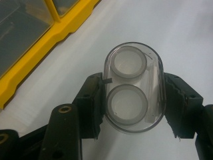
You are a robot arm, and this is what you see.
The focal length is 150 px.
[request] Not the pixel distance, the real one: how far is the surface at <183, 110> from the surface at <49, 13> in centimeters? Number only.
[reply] 19.0
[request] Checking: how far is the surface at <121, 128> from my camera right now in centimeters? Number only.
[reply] 8.4
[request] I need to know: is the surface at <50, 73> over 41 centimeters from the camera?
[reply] No.
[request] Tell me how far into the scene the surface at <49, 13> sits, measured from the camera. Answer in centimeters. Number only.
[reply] 18.7
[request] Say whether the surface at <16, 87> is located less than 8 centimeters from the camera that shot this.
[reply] No.
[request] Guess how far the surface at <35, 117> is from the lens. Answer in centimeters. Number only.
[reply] 17.6
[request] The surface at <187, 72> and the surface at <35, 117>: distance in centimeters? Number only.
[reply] 20.3
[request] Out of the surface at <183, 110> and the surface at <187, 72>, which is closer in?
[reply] surface at <183, 110>
